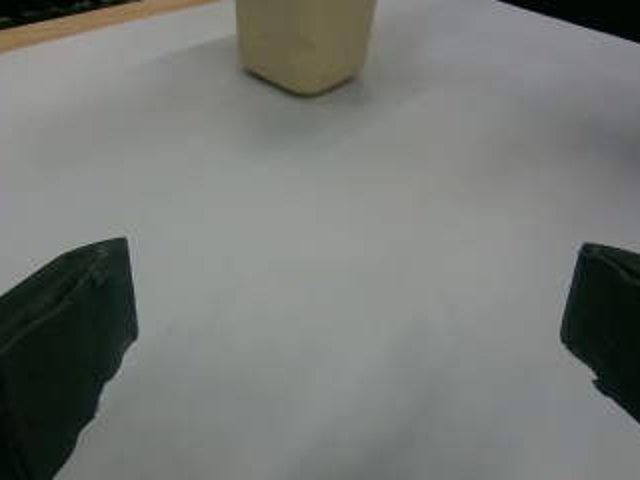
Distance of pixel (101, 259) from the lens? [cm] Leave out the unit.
7.6
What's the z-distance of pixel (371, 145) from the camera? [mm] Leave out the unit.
289
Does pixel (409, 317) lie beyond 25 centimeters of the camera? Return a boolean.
False
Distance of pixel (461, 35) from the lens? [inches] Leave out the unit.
17.6
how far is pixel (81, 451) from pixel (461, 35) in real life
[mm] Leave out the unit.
472
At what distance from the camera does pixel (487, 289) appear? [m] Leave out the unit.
0.212
